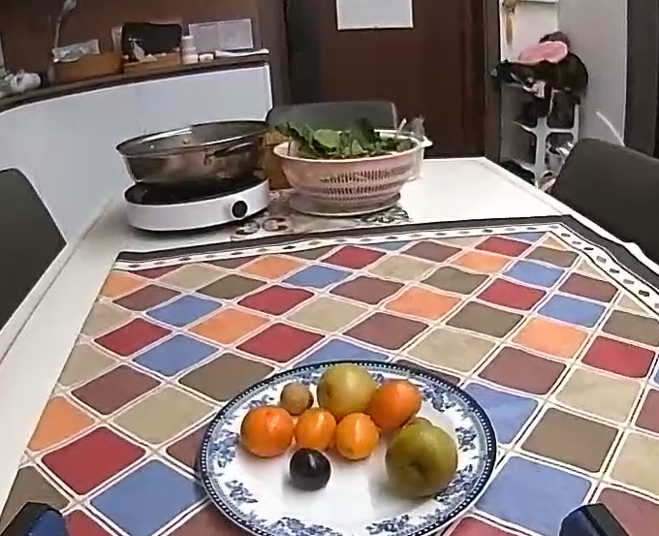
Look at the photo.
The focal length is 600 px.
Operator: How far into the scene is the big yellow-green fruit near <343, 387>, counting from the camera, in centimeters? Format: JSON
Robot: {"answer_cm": 44.3}
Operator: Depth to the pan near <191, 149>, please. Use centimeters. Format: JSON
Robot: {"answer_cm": 88.7}
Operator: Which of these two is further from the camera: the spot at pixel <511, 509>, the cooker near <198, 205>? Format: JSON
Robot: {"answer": "cooker near <198, 205>"}
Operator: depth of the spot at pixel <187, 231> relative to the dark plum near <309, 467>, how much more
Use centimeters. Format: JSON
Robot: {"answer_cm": 57.8}
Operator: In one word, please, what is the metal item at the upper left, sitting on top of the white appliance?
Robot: Pan
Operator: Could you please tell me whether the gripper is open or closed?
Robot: It is open
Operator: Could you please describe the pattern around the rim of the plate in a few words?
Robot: Blue floral pattern
